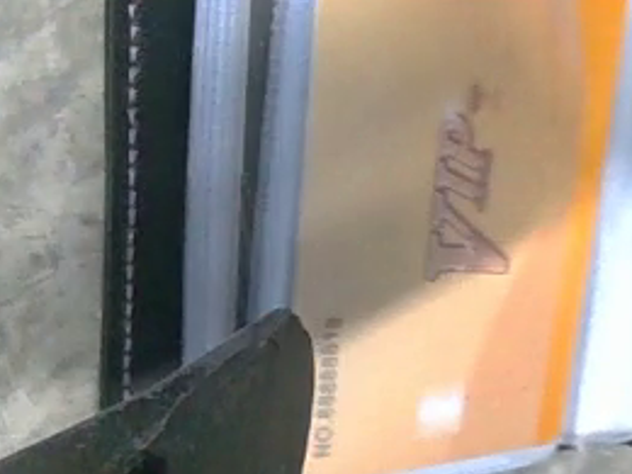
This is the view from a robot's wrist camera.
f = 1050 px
point (258, 343) camera distance (millimeters): 130
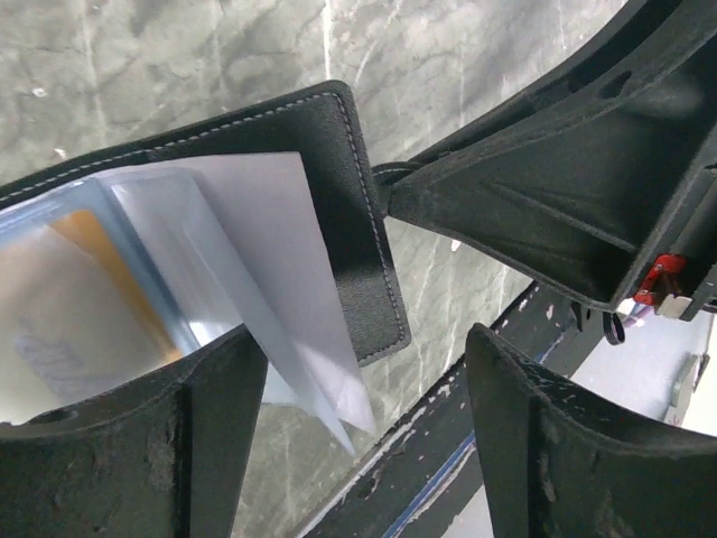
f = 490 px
point (643, 267) camera distance (millimeters): 130
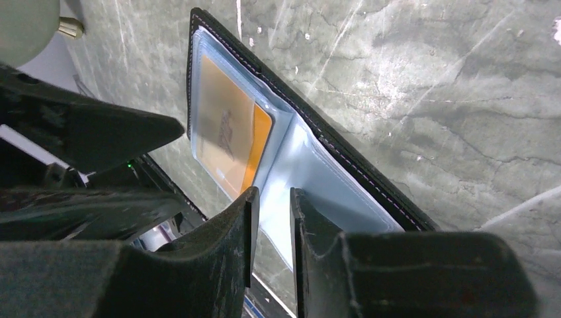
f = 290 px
point (326, 150) camera distance (millimeters): 120
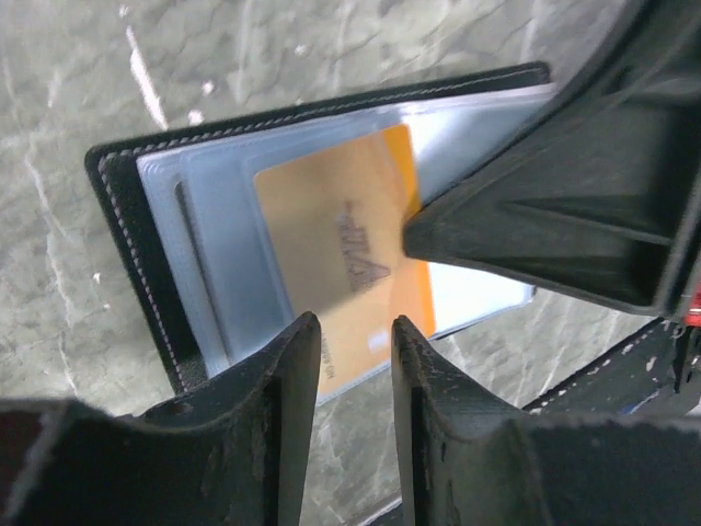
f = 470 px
point (266, 490) camera distance (millimeters): 76
